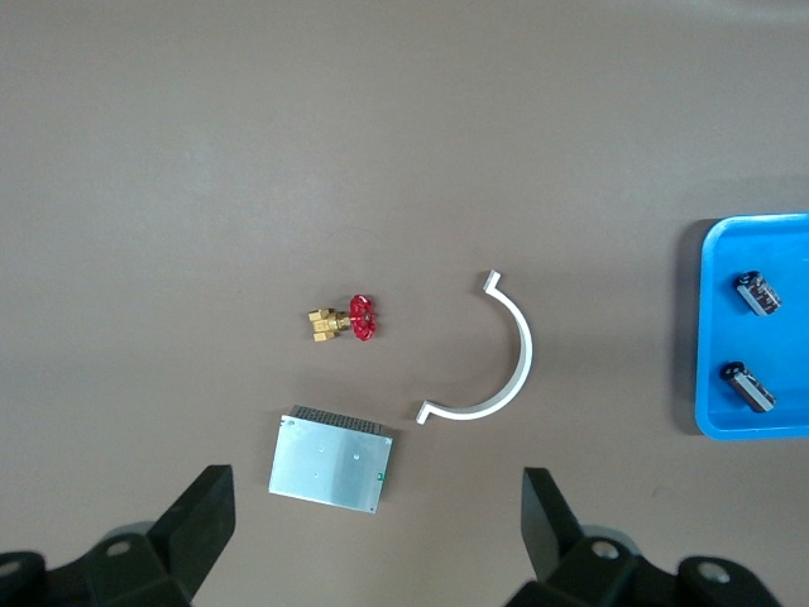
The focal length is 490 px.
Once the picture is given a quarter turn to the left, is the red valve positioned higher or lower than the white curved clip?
Lower
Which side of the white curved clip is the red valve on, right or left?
Left
